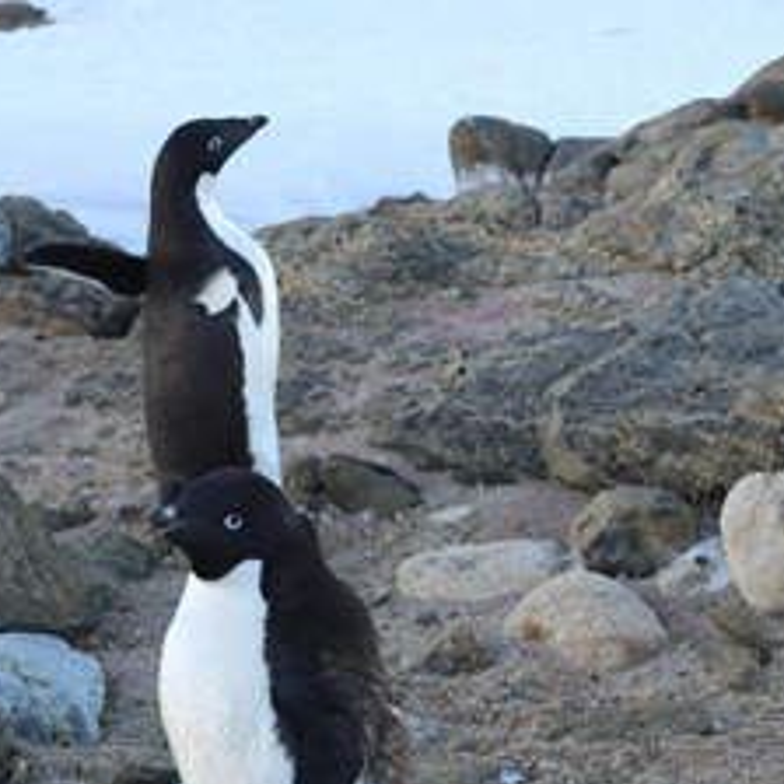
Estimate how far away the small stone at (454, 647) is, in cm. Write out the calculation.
Edge pixels: (413, 659), (488, 659)
Real span ≈ 23.5 cm
Apparent span = 488 - 413 = 75 px
Focal length ≈ 1860 px
Distance from the camera = focal length × real span / apparent span = 1860 × 23.5 / 75 = 582.8 cm
